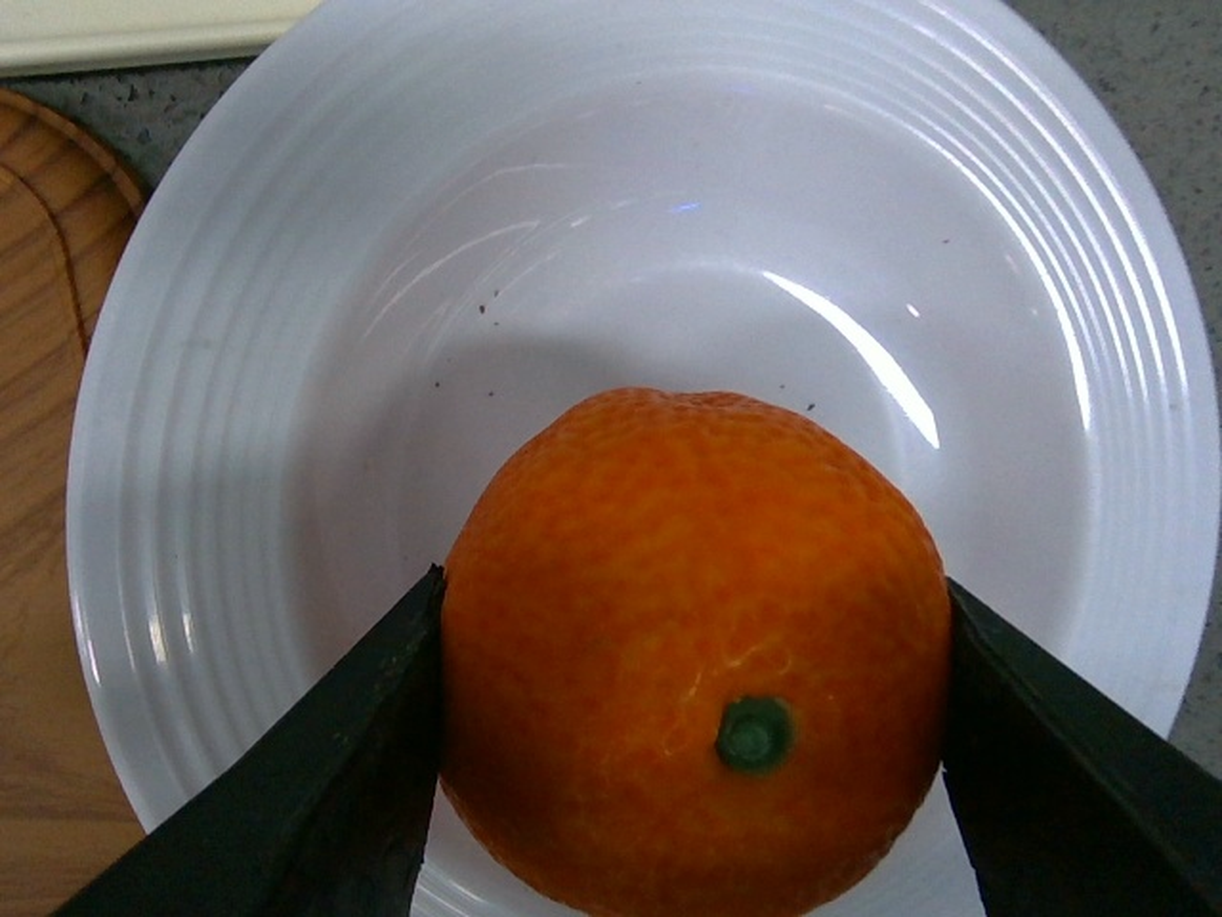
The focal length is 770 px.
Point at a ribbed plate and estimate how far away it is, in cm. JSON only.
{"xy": [251, 287], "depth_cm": 11.5}
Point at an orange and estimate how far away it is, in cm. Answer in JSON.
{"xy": [697, 648], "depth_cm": 7.6}
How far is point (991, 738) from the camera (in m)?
0.081
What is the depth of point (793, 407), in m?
0.165
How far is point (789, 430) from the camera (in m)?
0.091
